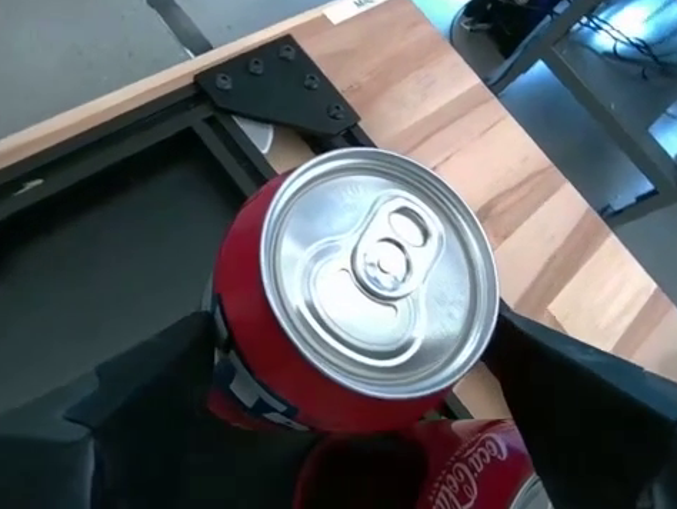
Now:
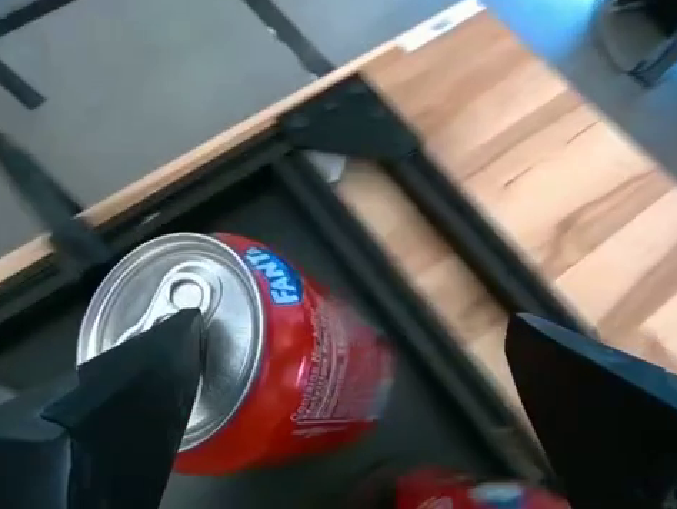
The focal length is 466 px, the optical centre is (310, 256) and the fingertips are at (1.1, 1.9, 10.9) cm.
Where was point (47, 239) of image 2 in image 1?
out of view
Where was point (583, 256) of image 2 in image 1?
[500, 242]
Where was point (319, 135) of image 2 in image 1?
[247, 99]
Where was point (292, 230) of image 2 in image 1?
[214, 207]
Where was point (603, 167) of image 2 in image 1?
[511, 160]
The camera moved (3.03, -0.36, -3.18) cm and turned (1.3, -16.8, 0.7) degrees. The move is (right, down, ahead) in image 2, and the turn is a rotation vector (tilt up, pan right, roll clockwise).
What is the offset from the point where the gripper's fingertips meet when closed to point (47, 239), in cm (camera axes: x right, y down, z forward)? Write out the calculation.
Same point in image 1: out of view, so can't triangulate
Depth by eye ~ 22.6 cm
Right of the camera = (x - centre x) * depth / focal length = (47 - 310) * 22.6 / 466 = -12.8 cm
Down from the camera = (y - centre y) * depth / focal length = (239 - 256) * 22.6 / 466 = -0.8 cm
From the fingertips = (right, down, depth) - fingertips = (-12.8, -0.8, 22.6) - (1.1, 1.9, 10.9) = (-13.9, -2.7, 11.7) cm
Would closing now pinch that exact spot? no
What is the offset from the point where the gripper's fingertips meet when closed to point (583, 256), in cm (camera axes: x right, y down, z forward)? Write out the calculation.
Same point in image 1: (500, 242)
Lens distortion: small
Without the rotation = (500, 242) rotated by (-1.3, 16.8, -0.7) degrees = (687, 247)
Shift in x = 687 - 583 = 104 px
Pixels from centre = 687 - 310 = 377 px
Depth = (focal length * move right - pixels from centre * move ahead) / shift = (466 * 3.03 - 377 * (-3.18)) / 104 = (1411.98 - (-1198.86)) / 104 = 2610.84 / 104 = 25.1 cm
Right of the camera ~ 14.9 cm
Down from the camera ~ 0.0 cm
From the fingertips = (right, down, depth) - fingertips = (14.9, 0.0, 25.1) - (1.1, 1.9, 10.9) = (13.8, -1.9, 14.2) cm
Would closing now pinch that exact spot? no
